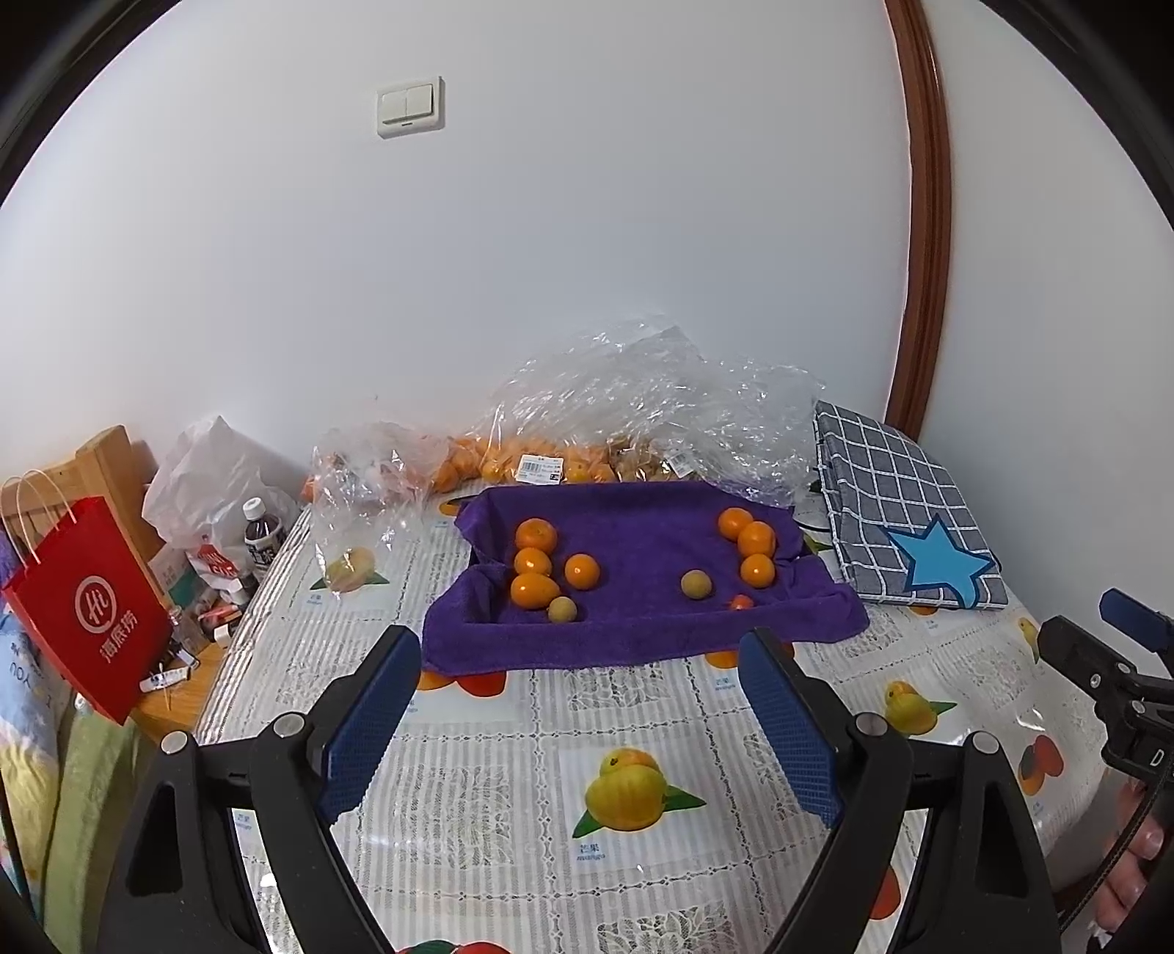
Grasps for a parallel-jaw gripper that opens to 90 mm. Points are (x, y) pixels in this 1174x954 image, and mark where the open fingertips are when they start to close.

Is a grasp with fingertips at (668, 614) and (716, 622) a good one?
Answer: No

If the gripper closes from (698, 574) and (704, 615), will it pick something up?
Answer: Yes

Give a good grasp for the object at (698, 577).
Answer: [[672, 589], [718, 597]]

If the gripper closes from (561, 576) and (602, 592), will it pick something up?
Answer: Yes

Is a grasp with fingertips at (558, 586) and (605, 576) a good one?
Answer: Yes

